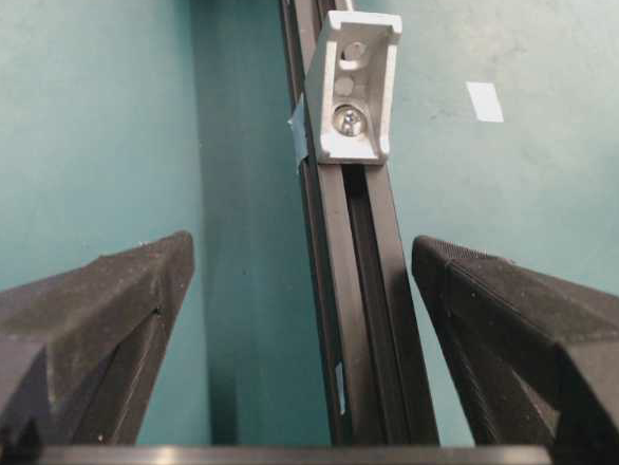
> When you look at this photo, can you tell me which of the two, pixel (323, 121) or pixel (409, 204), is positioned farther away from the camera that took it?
Pixel (409, 204)
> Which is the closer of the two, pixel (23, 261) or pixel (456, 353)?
Pixel (456, 353)
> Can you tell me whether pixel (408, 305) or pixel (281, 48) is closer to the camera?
Pixel (408, 305)
